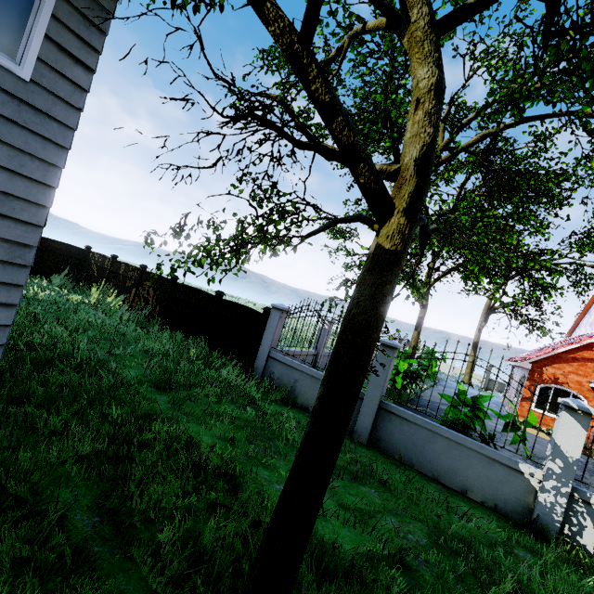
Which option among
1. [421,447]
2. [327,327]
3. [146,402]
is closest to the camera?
[146,402]

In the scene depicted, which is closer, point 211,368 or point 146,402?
point 146,402

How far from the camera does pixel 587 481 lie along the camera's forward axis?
976 centimetres

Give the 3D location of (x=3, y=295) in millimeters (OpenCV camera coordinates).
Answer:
(-3437, -16, 3475)

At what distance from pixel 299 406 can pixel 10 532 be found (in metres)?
6.02

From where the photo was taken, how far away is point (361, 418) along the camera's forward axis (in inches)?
267

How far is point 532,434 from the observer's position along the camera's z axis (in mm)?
14578

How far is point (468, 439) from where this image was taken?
228 inches

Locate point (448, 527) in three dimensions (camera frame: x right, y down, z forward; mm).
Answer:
(2207, 3355, 4320)

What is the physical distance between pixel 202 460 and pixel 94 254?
48.8ft

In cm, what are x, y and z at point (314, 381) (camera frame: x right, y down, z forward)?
(44, 220, 768)

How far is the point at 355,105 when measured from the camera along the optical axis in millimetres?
12414

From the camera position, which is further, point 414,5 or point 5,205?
point 5,205

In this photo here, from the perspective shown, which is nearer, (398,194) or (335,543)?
(398,194)

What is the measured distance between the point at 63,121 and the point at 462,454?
825cm

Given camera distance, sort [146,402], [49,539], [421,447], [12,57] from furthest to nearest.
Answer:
[421,447]
[146,402]
[12,57]
[49,539]

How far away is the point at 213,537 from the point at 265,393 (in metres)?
5.24

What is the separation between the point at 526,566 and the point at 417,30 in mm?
6280

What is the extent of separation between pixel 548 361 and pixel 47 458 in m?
20.4

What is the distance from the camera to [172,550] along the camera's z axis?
2.71 metres

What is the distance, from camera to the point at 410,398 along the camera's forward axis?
14.2 meters

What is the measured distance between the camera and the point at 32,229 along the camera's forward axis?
3.54m

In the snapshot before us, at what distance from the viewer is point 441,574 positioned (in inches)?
135
